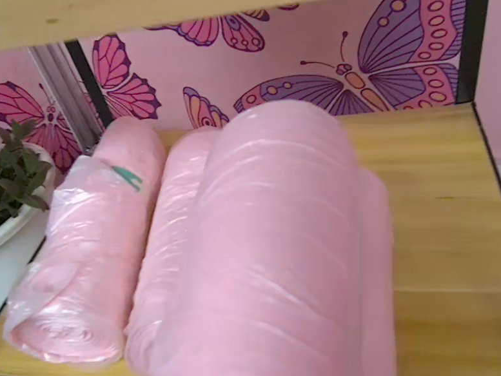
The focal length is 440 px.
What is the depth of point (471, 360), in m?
0.18
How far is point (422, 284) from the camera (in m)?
0.21
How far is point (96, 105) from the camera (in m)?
0.36
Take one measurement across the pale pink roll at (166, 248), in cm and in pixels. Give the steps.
Physical span ~ 13.2 cm
Edges: (136, 372), (195, 131)
Span in the image = sqrt((195 - 136)**2 + (372 - 131)**2) = 248 px
